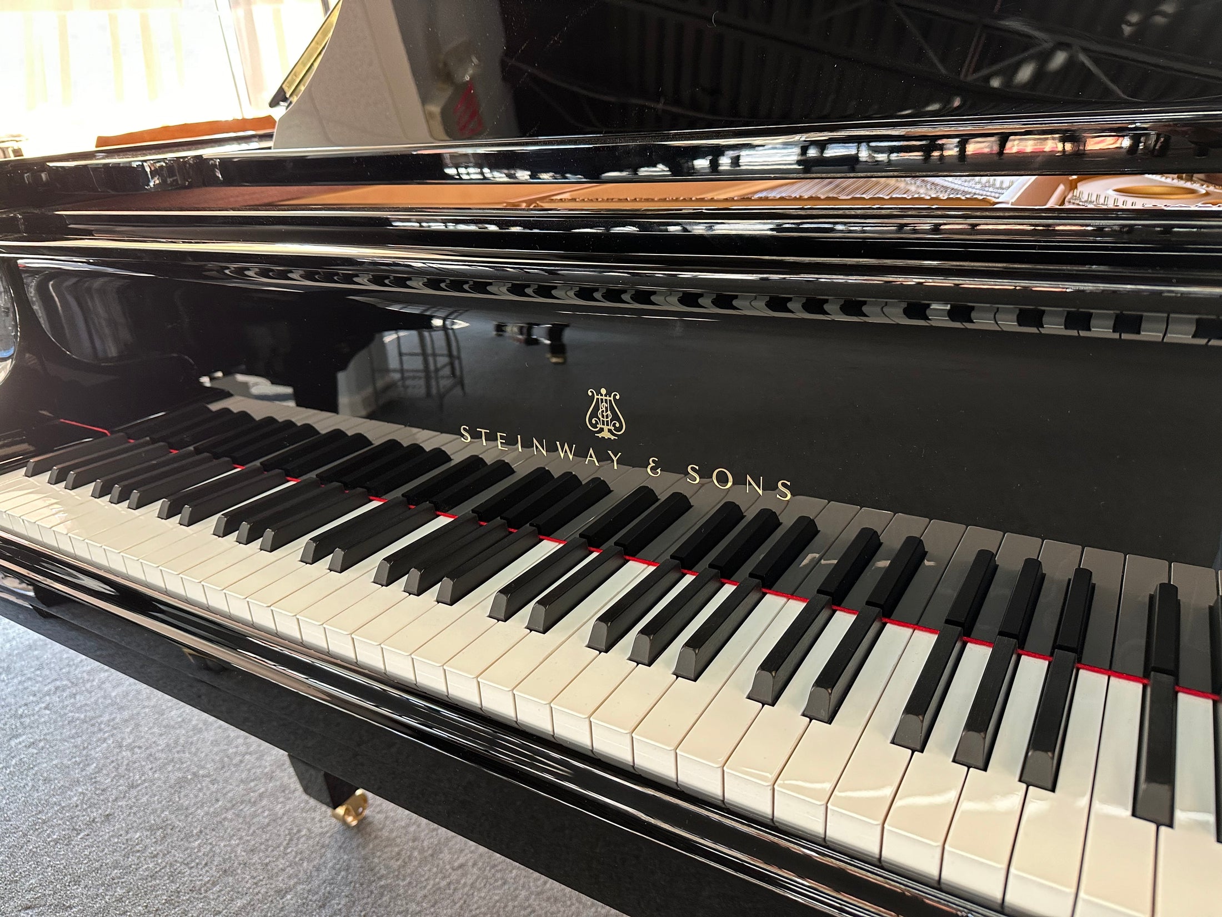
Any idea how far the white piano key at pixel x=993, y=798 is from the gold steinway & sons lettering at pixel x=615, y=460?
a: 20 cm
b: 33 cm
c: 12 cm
b
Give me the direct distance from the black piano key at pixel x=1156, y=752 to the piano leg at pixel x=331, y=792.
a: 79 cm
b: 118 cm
a
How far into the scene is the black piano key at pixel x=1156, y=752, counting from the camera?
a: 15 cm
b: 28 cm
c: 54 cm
c
